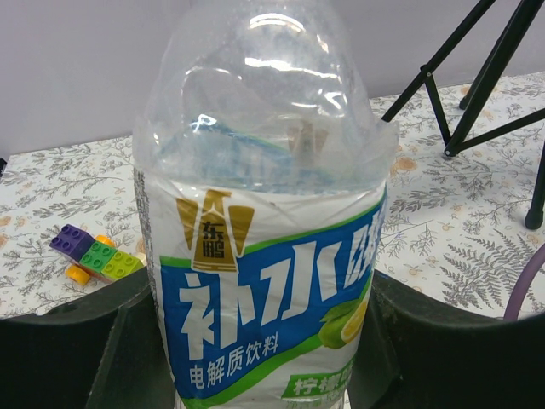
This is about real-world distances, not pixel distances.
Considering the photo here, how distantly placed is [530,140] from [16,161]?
86.2 cm

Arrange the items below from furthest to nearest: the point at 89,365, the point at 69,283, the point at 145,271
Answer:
the point at 69,283 → the point at 145,271 → the point at 89,365

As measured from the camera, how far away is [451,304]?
0.381 metres

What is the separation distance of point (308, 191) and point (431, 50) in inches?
26.41

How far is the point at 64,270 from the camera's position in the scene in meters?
0.428

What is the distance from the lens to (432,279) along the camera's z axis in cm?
40.0

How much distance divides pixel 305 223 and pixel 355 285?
21mm

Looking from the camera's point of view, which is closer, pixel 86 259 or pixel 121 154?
pixel 86 259

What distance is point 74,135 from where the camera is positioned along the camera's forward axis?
574mm

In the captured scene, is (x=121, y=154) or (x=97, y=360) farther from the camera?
(x=121, y=154)

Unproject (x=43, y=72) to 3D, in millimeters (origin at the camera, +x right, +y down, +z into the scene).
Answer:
(-327, -200, 487)

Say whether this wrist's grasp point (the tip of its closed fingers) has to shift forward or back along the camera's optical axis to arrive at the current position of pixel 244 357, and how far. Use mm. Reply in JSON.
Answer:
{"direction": "back", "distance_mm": 71}

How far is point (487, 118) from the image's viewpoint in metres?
0.582

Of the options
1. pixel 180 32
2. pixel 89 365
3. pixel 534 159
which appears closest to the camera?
pixel 89 365

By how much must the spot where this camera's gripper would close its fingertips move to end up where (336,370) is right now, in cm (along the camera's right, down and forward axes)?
(1.9, 2.3, -6.5)

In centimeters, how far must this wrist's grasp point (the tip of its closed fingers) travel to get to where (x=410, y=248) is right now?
33.8

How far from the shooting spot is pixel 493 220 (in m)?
0.450

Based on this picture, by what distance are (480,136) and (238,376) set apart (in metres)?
0.495

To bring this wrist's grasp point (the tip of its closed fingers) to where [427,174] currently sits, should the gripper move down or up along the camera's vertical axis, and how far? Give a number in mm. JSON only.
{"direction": "up", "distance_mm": 69}

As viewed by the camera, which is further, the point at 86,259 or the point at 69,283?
the point at 69,283

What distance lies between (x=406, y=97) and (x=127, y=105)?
43.4 cm

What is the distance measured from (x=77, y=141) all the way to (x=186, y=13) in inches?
11.60

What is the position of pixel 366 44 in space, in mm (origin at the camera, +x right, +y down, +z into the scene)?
(172, -278, 566)

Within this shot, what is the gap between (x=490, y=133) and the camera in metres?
0.436

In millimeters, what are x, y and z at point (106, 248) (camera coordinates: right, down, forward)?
(-184, 47, 384)

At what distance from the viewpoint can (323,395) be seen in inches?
3.41

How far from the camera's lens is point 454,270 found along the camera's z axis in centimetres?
40.7
